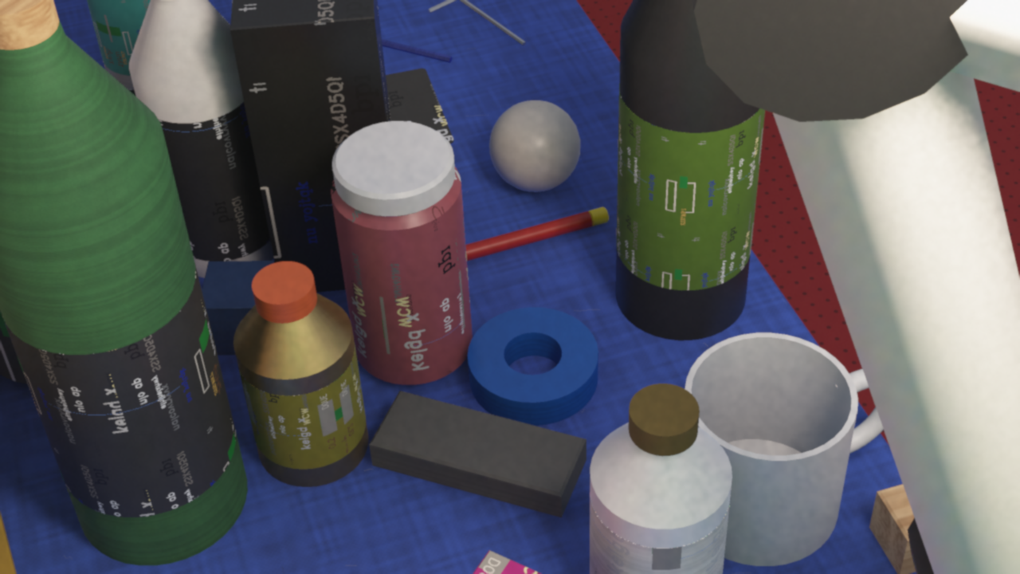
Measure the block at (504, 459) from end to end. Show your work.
True size ≈ 10.8 cm
Opposite edges: (380, 425), (577, 479)
Size in the image = √((577 - 380)² + (479 - 425)²) = 204 px
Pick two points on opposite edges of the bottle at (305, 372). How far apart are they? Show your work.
True size ≈ 5.8 cm
Opposite edges: (242, 383), (357, 364)
Size in the image = √((357 - 242)² + (383 - 364)²) = 117 px
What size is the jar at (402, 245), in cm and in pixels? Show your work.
True size ≈ 14.7 cm
Opposite edges: (387, 122), (420, 383)
Size in the image = √((420 - 387)² + (383 - 122)²) = 263 px
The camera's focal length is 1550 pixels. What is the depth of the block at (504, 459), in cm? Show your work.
Depth = focal length · true size / size in the image = 1550 · 10.8 / 204 = 82.1 cm
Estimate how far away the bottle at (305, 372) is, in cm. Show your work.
Depth = focal length · true size / size in the image = 1550 · 5.8 / 117 = 76.8 cm
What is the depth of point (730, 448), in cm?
71.6
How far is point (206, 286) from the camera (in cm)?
87.0
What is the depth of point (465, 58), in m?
1.081
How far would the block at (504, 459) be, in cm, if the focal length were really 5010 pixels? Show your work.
Depth = focal length · true size / size in the image = 5010 · 10.8 / 204 = 265.2 cm
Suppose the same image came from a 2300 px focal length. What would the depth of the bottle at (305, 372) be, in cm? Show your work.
Depth = focal length · true size / size in the image = 2300 · 5.8 / 117 = 114.0 cm
